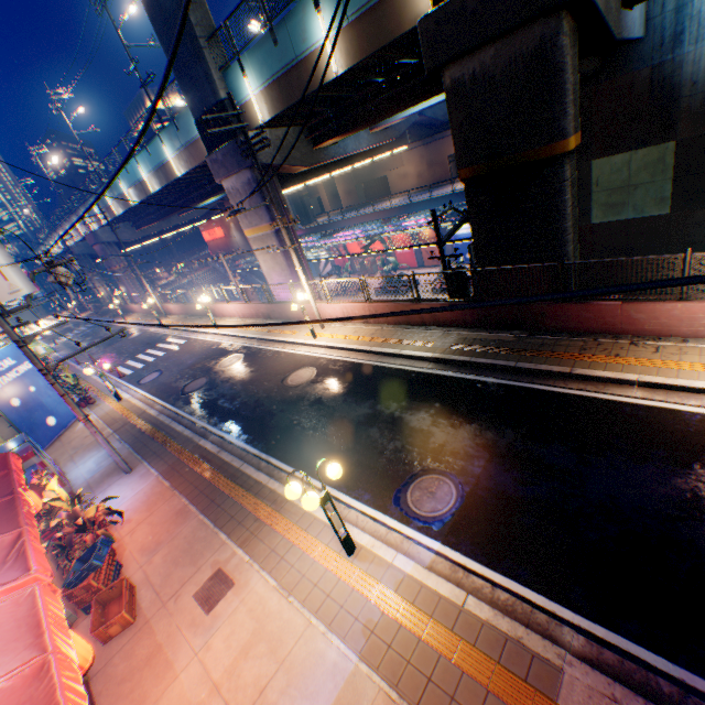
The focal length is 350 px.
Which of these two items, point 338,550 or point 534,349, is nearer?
point 338,550

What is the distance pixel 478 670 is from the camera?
15.7 ft

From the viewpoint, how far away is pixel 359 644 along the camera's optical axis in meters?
5.48

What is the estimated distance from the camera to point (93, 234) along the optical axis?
1538 inches

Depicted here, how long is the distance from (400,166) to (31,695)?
65018 mm

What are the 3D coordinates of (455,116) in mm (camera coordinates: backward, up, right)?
(-10875, 7290, 3178)

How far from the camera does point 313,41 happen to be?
13.1m

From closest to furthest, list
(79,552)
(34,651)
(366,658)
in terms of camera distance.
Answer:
(34,651)
(366,658)
(79,552)

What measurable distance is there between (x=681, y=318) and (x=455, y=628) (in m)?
8.97

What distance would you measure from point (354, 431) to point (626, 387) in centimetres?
692

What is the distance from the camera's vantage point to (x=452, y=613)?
5.45m

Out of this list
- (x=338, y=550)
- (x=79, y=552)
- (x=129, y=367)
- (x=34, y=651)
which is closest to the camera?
(x=34, y=651)

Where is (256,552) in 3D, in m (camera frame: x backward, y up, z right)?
(-7.53, -4.27, -2.06)

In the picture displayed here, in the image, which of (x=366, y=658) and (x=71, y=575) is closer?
(x=366, y=658)

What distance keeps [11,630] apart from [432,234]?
128 ft

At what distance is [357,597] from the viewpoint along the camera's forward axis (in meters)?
6.09

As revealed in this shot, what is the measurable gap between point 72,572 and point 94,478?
17.7ft

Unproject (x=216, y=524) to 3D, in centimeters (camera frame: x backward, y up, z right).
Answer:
(-856, -419, -330)

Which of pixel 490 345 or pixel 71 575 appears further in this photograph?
pixel 490 345

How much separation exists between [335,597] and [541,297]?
6.42 metres

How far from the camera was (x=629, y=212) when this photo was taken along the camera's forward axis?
17000 mm

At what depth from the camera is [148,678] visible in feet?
19.8

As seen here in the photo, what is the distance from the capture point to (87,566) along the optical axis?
731 centimetres
